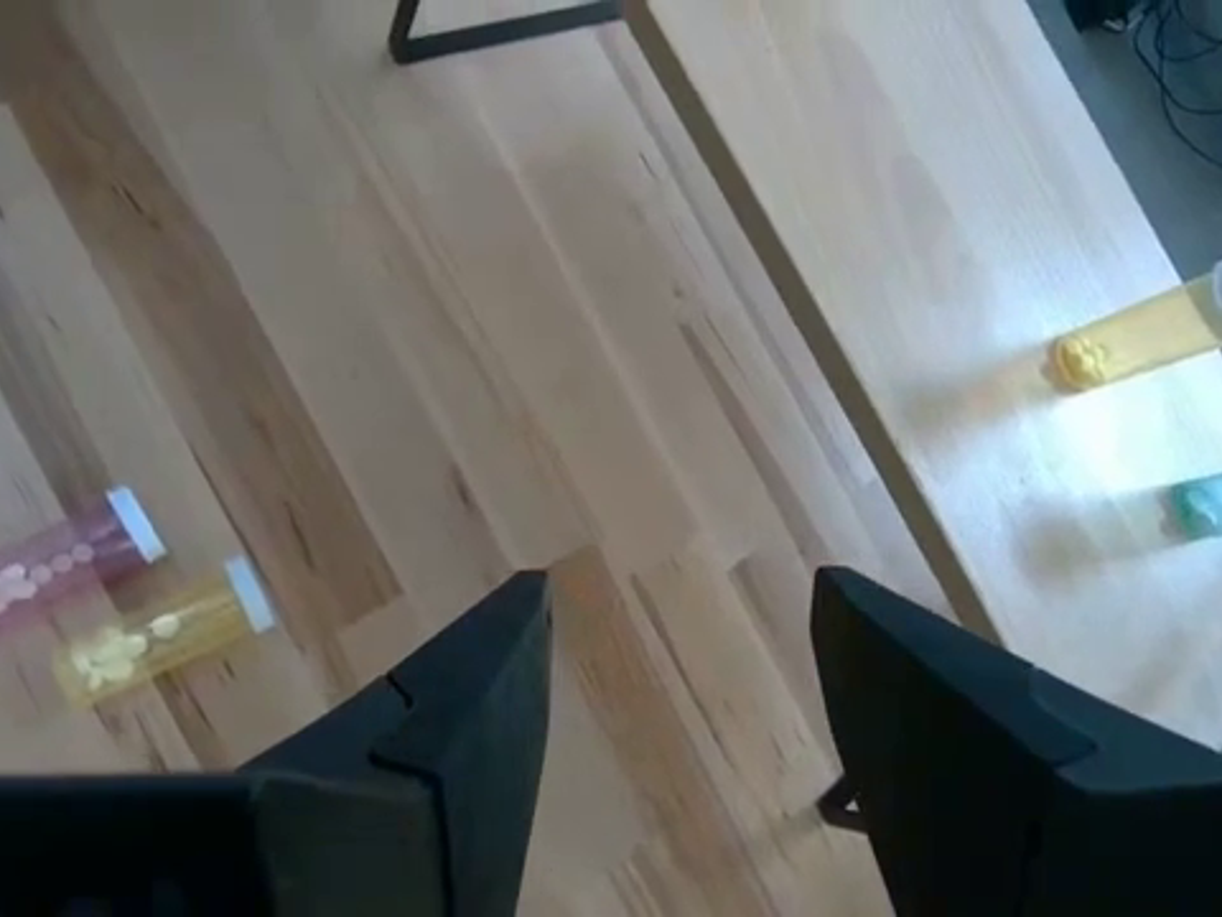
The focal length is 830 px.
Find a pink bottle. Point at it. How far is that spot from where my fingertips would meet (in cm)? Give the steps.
Where the fingertips would meet: at (697, 599), depth ≈ 10.9 cm
Pink bottle: at (100, 546), depth ≈ 27.4 cm
Forward = object depth - fingertip depth = 27.4 - 10.9 = 16.5 cm
Right of the fingertips ≈ -18.4 cm
Down from the fingertips ≈ 1.1 cm
Straight-line distance = sqrt(forward^2 + right^2 + down^2) = sqrt(16.5^2 + (-18.4)^2 + 1.1^2) = 24.7 cm
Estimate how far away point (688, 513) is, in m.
0.385
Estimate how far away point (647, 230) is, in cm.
41.4
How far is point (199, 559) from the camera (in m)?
0.290
